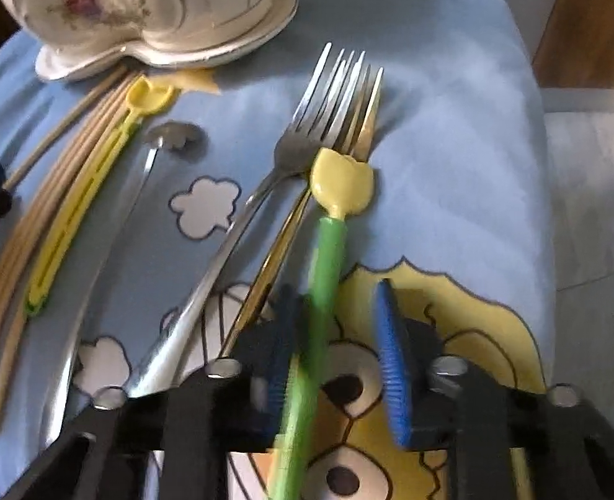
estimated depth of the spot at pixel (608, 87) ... 67.9 cm
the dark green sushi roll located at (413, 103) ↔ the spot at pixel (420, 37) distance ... not visible
